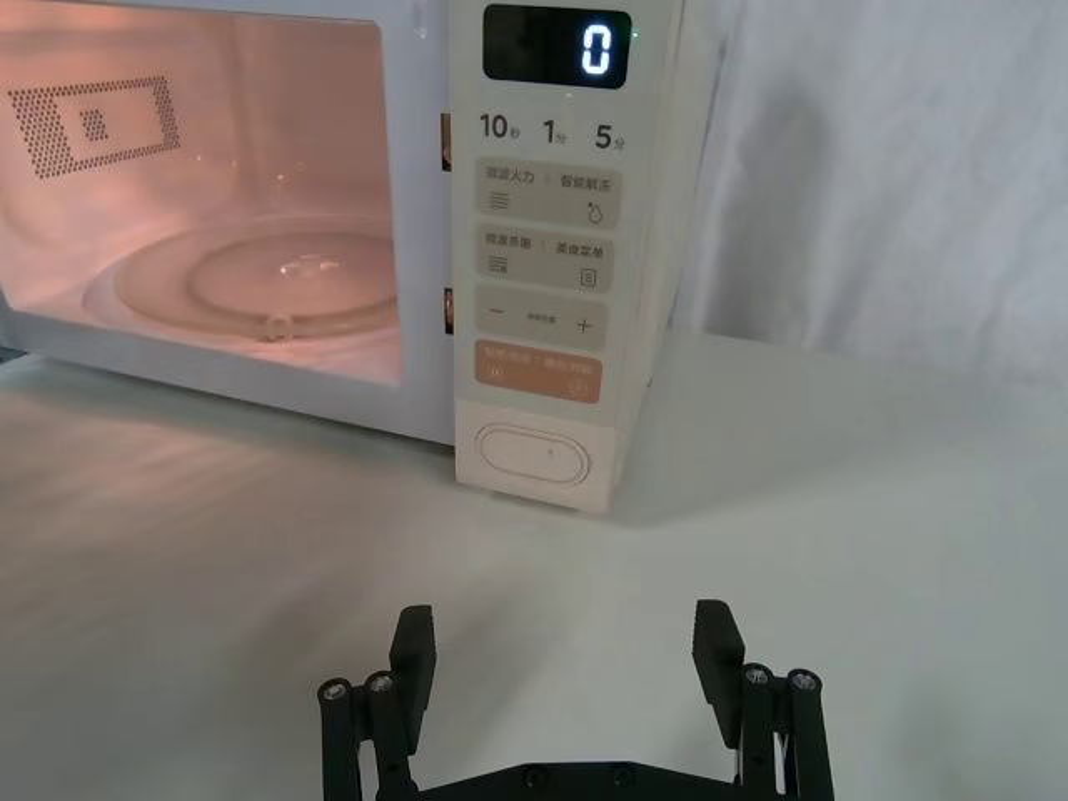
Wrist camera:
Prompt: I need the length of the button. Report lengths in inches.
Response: roughly 2.2 inches

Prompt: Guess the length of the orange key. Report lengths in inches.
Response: roughly 2.3 inches

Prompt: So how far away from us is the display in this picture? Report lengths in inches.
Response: roughly 8.9 inches

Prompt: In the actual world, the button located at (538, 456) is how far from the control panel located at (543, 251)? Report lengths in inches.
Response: roughly 4.0 inches

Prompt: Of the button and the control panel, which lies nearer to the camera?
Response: the control panel

